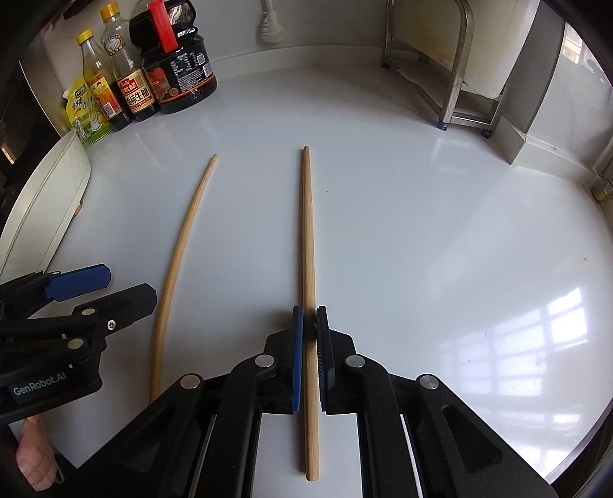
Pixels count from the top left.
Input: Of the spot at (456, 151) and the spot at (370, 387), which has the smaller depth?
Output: Between the spot at (370, 387) and the spot at (456, 151), the nearer to the camera turns out to be the spot at (370, 387).
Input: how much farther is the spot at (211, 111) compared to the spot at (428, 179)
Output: Taking the spot at (428, 179) as the reference, the spot at (211, 111) is farther away by 79 millimeters.
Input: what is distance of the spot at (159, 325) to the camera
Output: The estimated depth of the spot at (159, 325) from the camera is 128 millimeters.
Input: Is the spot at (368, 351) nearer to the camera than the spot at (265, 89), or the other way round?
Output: Comparing the spot at (265, 89) and the spot at (368, 351), the smaller distance from the camera belongs to the spot at (368, 351).
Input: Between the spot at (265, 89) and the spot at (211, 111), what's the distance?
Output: The 3D distance between the spot at (265, 89) and the spot at (211, 111) comes to 81 millimeters.
